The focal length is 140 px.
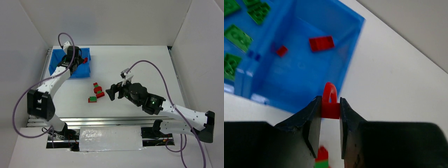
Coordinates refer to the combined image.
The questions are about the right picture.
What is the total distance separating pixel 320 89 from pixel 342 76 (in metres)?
0.09

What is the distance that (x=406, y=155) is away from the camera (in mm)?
29

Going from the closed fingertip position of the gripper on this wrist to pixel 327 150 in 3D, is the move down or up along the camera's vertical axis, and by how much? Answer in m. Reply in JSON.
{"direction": "down", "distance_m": 0.150}

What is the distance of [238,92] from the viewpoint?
236 mm

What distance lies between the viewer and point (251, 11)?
294 mm

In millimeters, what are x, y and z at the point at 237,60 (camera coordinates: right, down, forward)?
(-196, -50, 270)

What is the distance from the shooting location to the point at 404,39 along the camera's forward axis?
0.51 meters

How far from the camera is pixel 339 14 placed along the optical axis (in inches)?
11.66

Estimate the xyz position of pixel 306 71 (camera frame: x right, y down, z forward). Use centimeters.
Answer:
(-7.5, -3.5, 34.4)

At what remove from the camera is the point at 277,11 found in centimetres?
22.5

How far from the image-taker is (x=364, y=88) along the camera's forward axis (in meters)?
0.42

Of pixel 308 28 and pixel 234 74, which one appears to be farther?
pixel 308 28

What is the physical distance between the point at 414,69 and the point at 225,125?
592mm

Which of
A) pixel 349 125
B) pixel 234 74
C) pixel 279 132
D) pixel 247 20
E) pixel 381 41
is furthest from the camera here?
pixel 381 41

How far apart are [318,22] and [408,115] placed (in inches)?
16.70

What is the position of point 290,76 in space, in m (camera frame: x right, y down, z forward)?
(-0.108, -0.022, 0.329)

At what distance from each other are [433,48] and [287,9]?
1.688 ft

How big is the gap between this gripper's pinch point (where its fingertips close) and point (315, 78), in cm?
21.0

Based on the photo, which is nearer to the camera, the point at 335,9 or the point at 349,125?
the point at 349,125

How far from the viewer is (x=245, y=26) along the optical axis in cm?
29.6

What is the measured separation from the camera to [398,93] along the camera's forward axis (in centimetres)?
47.4

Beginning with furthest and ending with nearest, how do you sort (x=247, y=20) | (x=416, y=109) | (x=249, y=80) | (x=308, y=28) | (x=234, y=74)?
(x=416, y=109) > (x=308, y=28) > (x=247, y=20) > (x=234, y=74) > (x=249, y=80)

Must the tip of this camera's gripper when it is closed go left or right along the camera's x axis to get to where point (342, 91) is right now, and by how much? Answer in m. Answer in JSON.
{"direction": "right", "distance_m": 0.023}

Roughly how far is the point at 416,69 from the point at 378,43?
0.20 metres

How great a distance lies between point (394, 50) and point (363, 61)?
0.479 feet

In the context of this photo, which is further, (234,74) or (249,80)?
(234,74)

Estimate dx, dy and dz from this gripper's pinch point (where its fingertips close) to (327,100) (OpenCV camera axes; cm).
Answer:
(-0.3, 0.0, 0.4)
